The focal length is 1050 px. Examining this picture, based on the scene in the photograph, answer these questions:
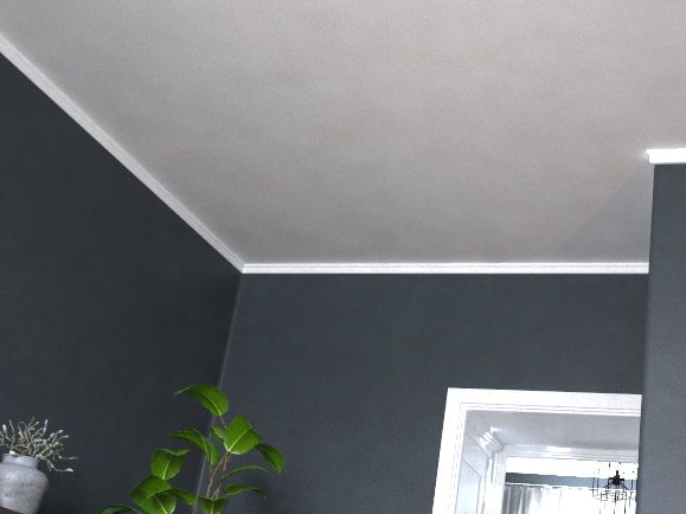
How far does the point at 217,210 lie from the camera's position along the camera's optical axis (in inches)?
222

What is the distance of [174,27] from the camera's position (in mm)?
4142

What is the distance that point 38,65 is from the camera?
180 inches

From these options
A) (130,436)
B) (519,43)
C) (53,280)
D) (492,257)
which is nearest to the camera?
(519,43)

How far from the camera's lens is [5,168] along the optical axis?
4441 millimetres

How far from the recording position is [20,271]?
4.51m

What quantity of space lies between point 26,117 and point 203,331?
172 centimetres

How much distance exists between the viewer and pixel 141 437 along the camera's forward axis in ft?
17.4

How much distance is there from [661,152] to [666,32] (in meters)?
0.81

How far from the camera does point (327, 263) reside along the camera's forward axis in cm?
606

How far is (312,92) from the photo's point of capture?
4.40m

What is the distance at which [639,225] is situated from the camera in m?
4.99

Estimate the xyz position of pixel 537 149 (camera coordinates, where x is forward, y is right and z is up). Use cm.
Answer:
(450, 84, 46)

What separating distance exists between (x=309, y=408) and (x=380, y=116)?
1.92 m

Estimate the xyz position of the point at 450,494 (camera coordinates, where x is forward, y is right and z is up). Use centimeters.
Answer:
(522, 54, -119)

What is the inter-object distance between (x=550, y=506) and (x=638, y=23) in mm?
6794

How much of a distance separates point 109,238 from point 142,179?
400 millimetres

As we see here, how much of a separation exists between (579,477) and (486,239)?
5103 mm

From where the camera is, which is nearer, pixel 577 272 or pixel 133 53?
pixel 133 53

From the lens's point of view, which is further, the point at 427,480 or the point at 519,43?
the point at 427,480

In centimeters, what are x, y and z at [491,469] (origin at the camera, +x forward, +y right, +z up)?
(609, 87, -125)

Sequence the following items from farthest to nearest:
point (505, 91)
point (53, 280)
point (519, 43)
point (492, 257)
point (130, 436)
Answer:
1. point (492, 257)
2. point (130, 436)
3. point (53, 280)
4. point (505, 91)
5. point (519, 43)

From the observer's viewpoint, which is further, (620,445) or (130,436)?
(620,445)
